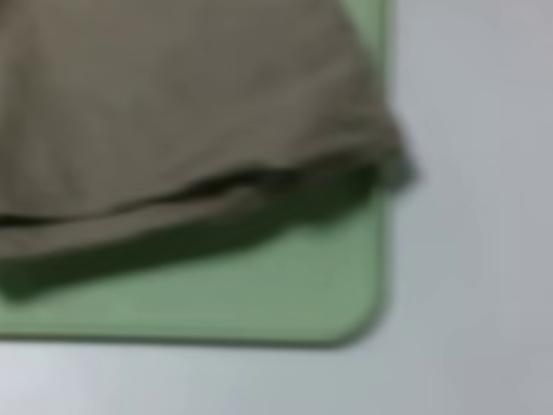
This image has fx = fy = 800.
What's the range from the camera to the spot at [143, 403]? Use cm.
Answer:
The depth is 41.3 cm.
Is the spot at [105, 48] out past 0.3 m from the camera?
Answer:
Yes.
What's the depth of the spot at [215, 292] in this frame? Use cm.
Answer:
Approximately 43.3 cm.
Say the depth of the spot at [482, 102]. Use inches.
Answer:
That's 18.9 in.
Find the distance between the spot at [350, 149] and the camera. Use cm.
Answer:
41.0 cm or so.
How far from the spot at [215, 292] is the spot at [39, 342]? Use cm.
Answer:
They're about 9.7 cm apart.
